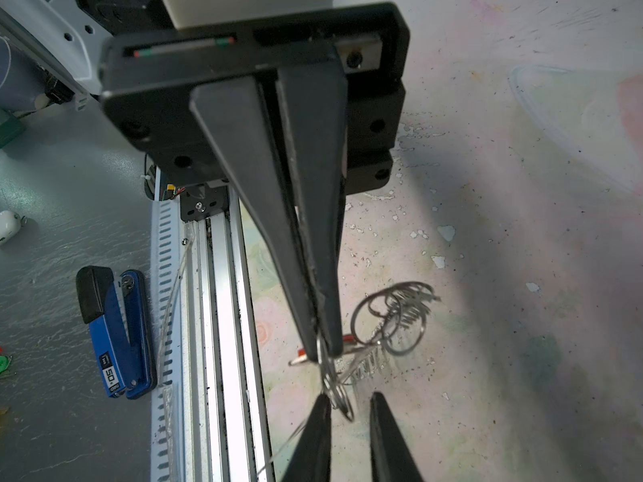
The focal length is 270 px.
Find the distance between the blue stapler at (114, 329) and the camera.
33.3 cm.
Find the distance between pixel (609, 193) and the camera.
28.0 cm.
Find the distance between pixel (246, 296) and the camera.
35.4 cm.
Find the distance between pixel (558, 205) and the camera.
29.0 cm.
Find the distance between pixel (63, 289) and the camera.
43.5 cm.
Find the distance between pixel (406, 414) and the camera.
25.7 cm.
